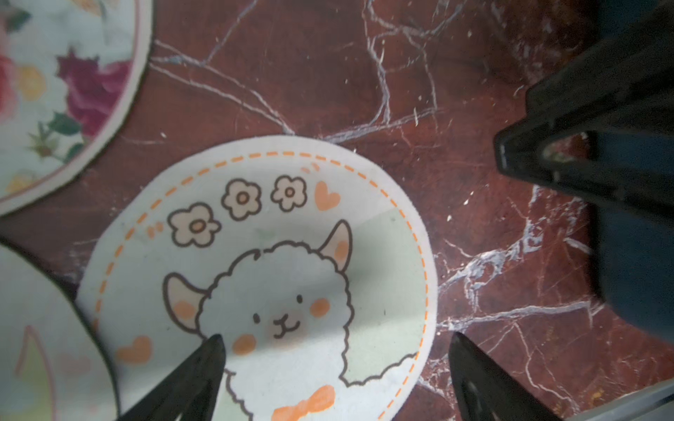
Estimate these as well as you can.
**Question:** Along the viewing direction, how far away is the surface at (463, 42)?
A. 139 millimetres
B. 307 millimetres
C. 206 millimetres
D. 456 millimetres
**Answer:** A

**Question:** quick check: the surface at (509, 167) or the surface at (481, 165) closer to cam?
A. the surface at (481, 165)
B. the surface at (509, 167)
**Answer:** B

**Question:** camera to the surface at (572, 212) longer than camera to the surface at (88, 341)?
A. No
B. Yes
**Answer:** B

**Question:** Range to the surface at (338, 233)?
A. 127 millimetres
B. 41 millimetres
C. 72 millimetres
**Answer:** A

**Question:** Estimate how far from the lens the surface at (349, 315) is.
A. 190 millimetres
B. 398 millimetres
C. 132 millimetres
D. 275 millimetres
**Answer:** C

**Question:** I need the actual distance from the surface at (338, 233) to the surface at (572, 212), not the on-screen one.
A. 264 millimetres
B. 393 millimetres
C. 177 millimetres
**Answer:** C

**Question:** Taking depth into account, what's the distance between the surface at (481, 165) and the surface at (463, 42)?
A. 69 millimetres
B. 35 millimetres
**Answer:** A

